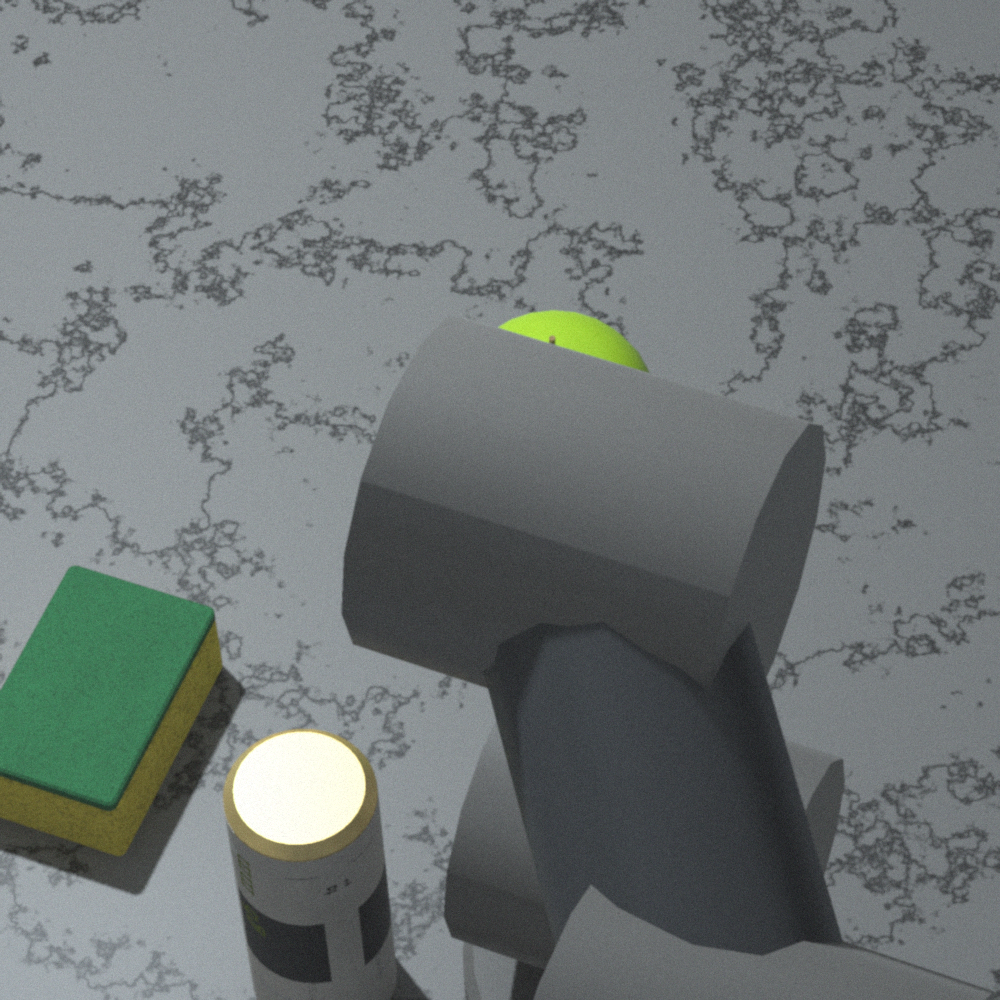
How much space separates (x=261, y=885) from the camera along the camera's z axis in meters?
1.319

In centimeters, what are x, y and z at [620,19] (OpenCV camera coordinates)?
(5.3, -21.3, 170.2)

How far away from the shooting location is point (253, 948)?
136.8 cm

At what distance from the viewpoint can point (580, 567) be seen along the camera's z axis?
3.450ft

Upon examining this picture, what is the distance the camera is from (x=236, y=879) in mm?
1342

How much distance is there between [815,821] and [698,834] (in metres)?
0.276

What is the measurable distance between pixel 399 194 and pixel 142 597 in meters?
0.256

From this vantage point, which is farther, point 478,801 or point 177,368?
point 177,368

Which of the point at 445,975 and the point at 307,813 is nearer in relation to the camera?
the point at 307,813

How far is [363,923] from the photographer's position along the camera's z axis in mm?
1347

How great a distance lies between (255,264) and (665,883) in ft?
2.118

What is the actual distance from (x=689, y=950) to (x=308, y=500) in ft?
1.830

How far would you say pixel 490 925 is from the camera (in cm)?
130.5

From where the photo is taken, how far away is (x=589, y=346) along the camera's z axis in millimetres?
1497

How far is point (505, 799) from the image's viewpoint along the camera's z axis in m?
1.288

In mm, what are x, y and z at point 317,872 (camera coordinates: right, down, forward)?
(-62, 126, 1305)

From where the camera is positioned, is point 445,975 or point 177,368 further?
point 177,368
